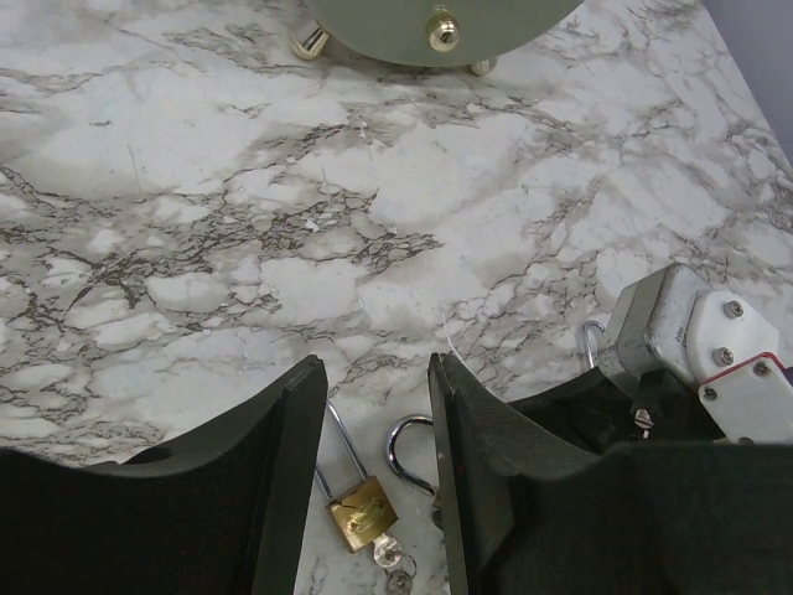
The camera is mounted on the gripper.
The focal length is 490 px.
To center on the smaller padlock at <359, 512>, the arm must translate left.
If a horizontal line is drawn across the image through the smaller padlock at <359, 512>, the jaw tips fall above it.
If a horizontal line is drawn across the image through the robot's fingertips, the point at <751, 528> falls below it.
